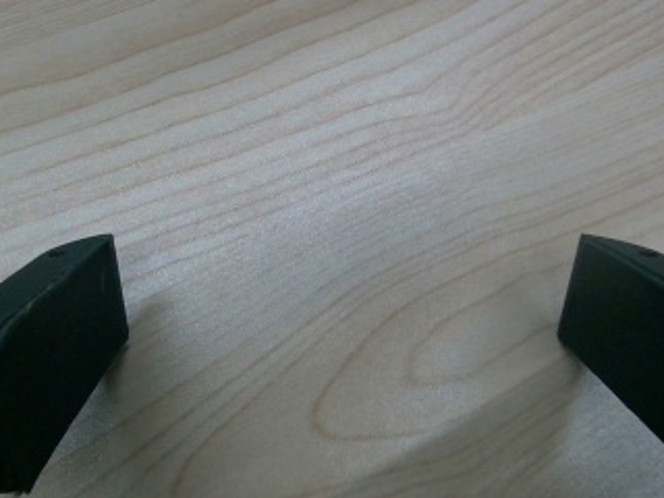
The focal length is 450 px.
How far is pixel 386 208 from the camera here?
101 mm

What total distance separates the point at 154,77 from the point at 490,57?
3.47 inches

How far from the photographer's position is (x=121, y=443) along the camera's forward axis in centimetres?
7.7

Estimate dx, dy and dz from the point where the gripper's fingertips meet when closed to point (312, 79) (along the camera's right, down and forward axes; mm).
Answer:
(-8, -50, 1)

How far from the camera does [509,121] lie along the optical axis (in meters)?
0.114

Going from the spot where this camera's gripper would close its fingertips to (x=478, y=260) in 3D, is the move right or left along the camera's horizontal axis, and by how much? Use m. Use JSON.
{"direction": "right", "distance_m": 0.028}

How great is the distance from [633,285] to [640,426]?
0.108ft

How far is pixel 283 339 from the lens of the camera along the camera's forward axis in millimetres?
87

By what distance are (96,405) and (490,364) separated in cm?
7.5

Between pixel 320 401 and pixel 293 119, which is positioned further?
pixel 293 119

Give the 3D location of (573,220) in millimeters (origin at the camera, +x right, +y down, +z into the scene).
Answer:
(54, -6, 104)

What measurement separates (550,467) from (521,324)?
0.026 metres

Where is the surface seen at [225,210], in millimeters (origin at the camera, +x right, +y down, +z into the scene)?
(-24, -8, 98)

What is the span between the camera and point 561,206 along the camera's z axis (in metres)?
0.105

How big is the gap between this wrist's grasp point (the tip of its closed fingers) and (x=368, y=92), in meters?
0.046

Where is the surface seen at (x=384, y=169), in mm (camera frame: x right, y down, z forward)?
(12, -19, 105)

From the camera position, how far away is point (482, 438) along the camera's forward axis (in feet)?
0.273

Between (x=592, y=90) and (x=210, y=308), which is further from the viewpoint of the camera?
(x=592, y=90)

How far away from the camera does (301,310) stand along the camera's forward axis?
0.296ft

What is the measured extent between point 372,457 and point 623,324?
0.047 metres

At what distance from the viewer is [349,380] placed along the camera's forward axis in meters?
0.085

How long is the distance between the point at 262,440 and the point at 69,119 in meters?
0.087

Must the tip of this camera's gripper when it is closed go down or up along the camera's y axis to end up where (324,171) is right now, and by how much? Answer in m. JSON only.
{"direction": "up", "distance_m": 0.024}

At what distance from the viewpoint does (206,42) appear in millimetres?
116

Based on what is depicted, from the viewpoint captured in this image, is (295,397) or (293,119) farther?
(293,119)
